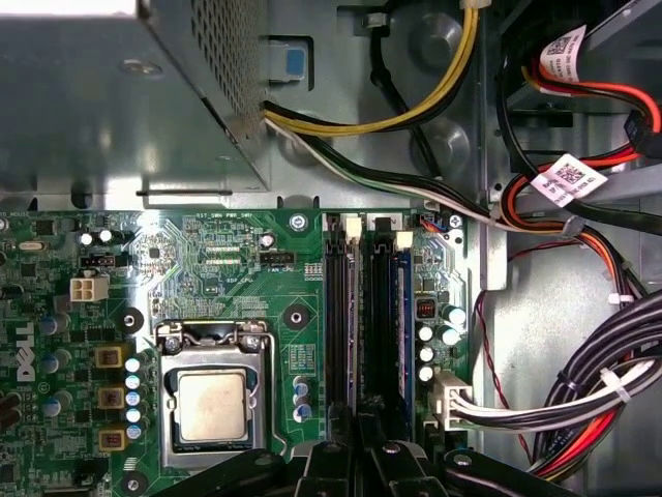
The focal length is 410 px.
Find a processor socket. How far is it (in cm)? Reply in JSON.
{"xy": [212, 398], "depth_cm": 18.2}
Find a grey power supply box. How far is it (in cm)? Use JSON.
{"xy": [125, 93], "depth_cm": 6.8}
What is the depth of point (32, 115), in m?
0.079
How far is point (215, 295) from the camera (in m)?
0.187
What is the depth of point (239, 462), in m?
0.094
